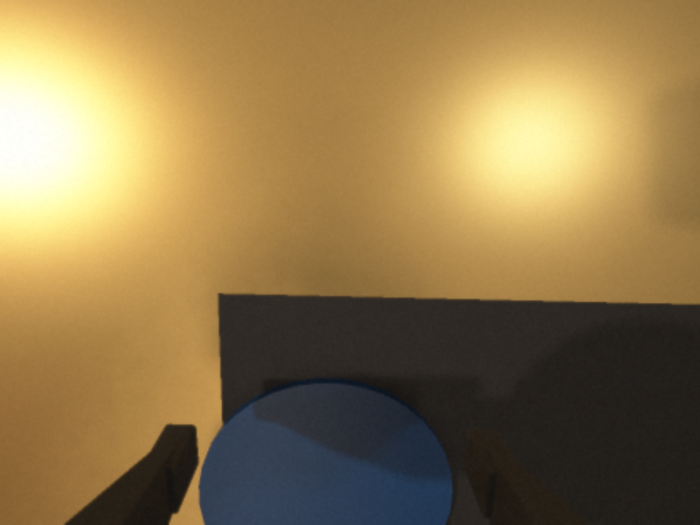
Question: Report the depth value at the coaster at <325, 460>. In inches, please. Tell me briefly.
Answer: 6.9in, roughly.

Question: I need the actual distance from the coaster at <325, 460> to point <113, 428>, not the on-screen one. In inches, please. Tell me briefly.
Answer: It's about 3.3in.

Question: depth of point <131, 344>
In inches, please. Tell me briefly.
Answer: Looks like 6.5in.

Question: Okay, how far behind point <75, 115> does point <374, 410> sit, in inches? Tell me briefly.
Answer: Roughly 1.0in farther from the camera.

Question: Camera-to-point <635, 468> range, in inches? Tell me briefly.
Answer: That's 7.4in.

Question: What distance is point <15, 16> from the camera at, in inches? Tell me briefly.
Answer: I'd estimate 5.4in.

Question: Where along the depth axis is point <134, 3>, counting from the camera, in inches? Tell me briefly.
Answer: Roughly 5.4in.

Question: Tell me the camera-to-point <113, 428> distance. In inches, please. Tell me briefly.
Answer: 6.8in.

